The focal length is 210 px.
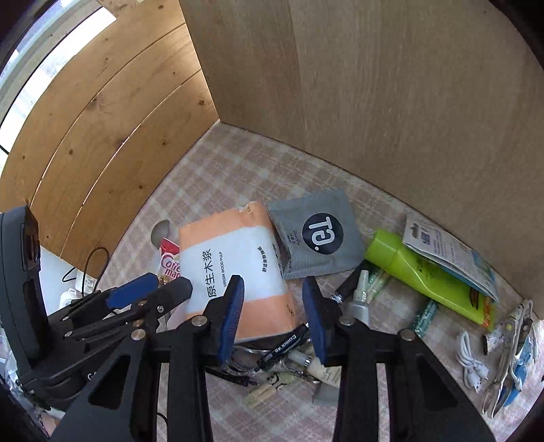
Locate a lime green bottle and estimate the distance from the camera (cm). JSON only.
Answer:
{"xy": [425, 269], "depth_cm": 12.4}

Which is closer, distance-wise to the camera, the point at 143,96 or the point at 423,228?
the point at 423,228

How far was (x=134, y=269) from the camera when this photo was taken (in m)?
0.25

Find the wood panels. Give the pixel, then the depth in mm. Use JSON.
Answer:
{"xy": [391, 85], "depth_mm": 100}

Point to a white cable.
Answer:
(469,358)

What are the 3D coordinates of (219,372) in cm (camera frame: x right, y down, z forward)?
(-4.9, 13.5, 15.5)

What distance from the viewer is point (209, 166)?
26.9cm

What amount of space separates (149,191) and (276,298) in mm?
270

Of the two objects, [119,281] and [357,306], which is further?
[119,281]

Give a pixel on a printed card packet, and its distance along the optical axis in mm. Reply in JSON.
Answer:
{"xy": [449, 252], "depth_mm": 116}

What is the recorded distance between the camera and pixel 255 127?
0.833ft

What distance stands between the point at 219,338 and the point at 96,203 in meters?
0.30

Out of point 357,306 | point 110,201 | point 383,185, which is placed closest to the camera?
point 357,306

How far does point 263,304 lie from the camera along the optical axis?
134mm

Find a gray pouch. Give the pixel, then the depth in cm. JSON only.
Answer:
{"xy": [315, 235], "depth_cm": 17.8}

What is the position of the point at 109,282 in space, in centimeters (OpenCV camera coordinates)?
(-26.9, 9.3, 25.8)

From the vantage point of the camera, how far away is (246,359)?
0.471 feet

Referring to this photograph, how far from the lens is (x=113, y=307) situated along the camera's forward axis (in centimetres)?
13.3

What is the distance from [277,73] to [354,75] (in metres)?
0.08

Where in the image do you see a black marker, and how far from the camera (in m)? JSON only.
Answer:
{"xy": [284, 347], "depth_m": 0.134}

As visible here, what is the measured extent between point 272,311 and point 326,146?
160 millimetres

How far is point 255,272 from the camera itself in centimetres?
14.3

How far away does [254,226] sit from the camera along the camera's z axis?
159 mm
